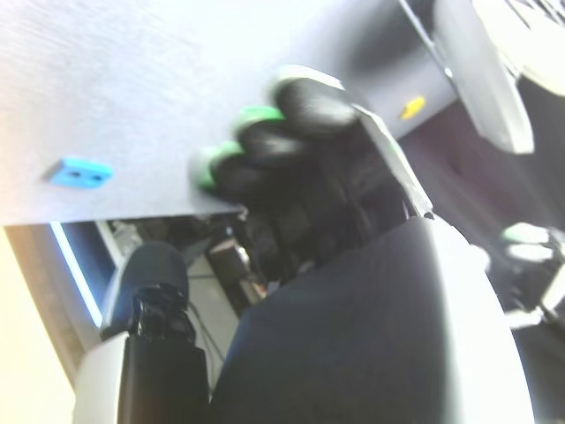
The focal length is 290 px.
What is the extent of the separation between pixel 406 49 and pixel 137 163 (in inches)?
13.71

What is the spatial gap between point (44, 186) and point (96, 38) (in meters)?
0.147

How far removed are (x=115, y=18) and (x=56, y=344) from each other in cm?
45.4

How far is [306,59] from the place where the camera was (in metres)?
0.279

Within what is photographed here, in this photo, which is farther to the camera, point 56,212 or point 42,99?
point 56,212

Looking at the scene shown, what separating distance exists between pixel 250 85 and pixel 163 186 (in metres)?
0.167

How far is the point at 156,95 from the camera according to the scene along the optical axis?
0.722 feet

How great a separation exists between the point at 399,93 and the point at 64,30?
467mm

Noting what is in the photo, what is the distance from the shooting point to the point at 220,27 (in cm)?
19.7

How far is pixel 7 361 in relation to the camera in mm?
362

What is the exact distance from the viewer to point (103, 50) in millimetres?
168

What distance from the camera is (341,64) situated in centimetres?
31.9

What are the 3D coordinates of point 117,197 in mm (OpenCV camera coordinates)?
(-200, -30, 315)

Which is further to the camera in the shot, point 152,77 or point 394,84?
point 394,84

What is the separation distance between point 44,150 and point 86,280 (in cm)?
36.2

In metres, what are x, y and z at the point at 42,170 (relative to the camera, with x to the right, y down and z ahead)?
(-0.202, -0.043, 0.223)

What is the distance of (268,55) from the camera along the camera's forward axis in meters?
0.245

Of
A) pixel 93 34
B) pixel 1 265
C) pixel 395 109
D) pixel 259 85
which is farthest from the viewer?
pixel 395 109

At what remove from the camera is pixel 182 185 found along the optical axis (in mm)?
372

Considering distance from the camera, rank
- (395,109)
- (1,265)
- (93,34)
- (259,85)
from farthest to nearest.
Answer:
(395,109) > (1,265) > (259,85) > (93,34)

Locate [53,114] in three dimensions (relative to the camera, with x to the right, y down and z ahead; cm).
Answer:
(-16.3, -7.3, 18.6)

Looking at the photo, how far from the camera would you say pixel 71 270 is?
1.571ft

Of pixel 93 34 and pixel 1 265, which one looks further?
pixel 1 265
